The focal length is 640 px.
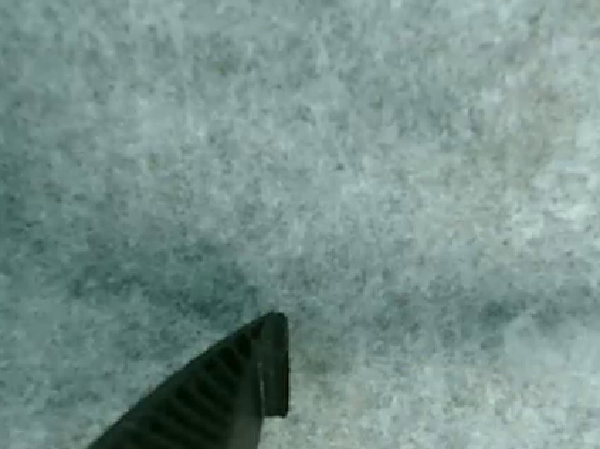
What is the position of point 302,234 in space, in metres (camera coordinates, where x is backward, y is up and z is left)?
(-0.118, -0.002, -0.001)

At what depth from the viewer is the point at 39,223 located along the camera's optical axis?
0.117m

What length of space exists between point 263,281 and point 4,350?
50 mm

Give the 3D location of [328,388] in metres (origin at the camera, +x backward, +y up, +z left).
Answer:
(-0.127, -0.032, -0.006)

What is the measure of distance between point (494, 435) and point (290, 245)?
0.058 m

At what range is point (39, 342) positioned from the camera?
0.406 feet

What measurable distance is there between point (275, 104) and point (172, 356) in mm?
52

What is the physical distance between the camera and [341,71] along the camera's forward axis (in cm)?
11.0

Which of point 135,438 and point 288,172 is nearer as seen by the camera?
point 135,438

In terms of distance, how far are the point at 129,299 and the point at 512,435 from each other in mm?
81

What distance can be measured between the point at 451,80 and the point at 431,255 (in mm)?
33

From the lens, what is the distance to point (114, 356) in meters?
0.124

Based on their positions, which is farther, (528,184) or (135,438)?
(528,184)

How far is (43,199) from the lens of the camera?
0.381ft

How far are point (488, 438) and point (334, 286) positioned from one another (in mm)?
46

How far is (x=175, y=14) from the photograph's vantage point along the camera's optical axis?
108 millimetres

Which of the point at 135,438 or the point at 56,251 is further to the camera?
the point at 56,251

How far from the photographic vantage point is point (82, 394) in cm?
12.7

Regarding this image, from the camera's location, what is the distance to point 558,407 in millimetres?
128

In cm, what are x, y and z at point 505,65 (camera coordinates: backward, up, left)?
(-10.9, 2.8, -3.6)

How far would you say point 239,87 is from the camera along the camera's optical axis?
111mm
